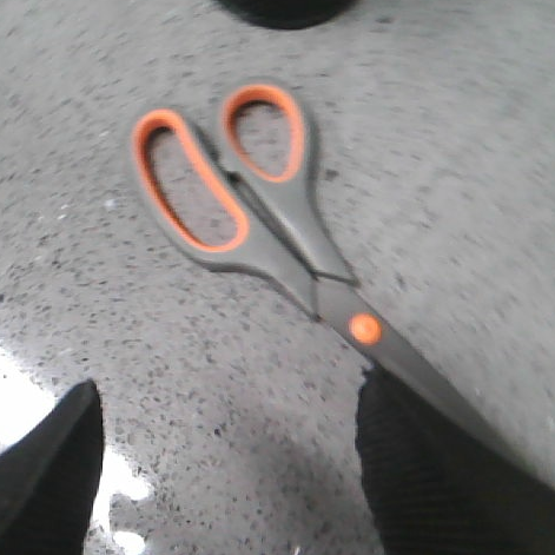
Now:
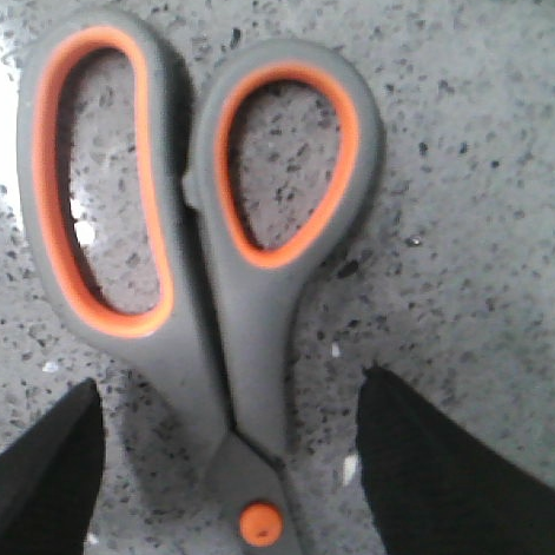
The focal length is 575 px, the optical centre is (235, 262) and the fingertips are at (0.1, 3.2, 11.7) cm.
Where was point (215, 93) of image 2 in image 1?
[216, 118]
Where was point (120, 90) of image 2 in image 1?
[170, 147]
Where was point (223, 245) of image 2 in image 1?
[255, 180]
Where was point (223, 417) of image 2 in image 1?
[305, 269]
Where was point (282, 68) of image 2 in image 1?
[243, 92]
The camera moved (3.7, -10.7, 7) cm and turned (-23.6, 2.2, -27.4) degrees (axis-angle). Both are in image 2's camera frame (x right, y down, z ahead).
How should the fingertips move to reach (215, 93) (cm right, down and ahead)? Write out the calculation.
Match in image 1: (216, 118)
Lens distortion: small
With the camera's turn undone = (216, 118) rotated by (23.6, -2.2, 27.4) degrees = (336, -167)
Shift in y = -167 - 93 = -260 px
Pixels from centre = -167 - 262 = -429 px
Depth = (focal length × move down - pixels from centre × move ahead) / shift = (575 × (-10.7) - (-429) × 7) / (-260) = (-6152.5 - (-3003)) / (-260) = -3149.5 / (-260) = 12.1 cm
Right of the camera = (x - centre x) × depth / focal length = (215 - 235) × 12.1 / 575 = -0.4 cm
Down from the camera = (y - centre y) × depth / focal length = (93 - 262) × 12.1 / 575 = -3.6 cm
From the fingertips = (right, down, depth) - fingertips = (-0.4, -3.6, 12.1) - (0.1, 3.2, 11.7) = (-0.5, -6.8, 0.4) cm
Between the fingers? no
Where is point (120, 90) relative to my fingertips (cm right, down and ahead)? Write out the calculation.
Match in image 1: (170, 147)
Lens distortion: small
With the camera's turn undone = (170, 147) rotated by (23.6, -2.2, 27.4) degrees = (270, -159)
Shift in y = -159 - 90 = -249 px
Pixels from centre = -159 - 262 = -421 px
Depth = (focal length × move down - pixels from centre × move ahead) / shift = (575 × (-10.7) - (-421) × 7) / (-249) = (-6152.5 - (-2947)) / (-249) = -3205.5 / (-249) = 12.9 cm
Right of the camera = (x - centre x) × depth / focal length = (120 - 235) × 12.9 / 575 = -2.6 cm
Down from the camera = (y - centre y) × depth / focal length = (90 - 262) × 12.9 / 575 = -3.9 cm
From the fingertips = (right, down, depth) - fingertips = (-2.6, -3.9, 12.9) - (0.1, 3.2, 11.7) = (-2.7, -7.1, 1.2) cm
Between the fingers? no
